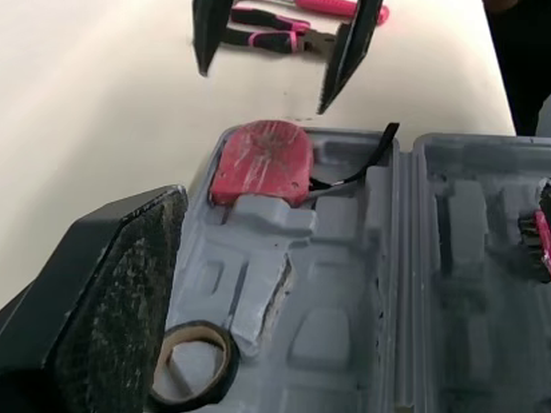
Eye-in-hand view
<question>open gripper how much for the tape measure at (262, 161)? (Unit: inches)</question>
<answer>2.1 in</answer>
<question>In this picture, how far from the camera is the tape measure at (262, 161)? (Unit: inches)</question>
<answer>12.2 in</answer>
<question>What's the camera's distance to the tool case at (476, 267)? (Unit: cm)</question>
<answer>25.4 cm</answer>
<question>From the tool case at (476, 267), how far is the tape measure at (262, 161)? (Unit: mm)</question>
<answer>132 mm</answer>
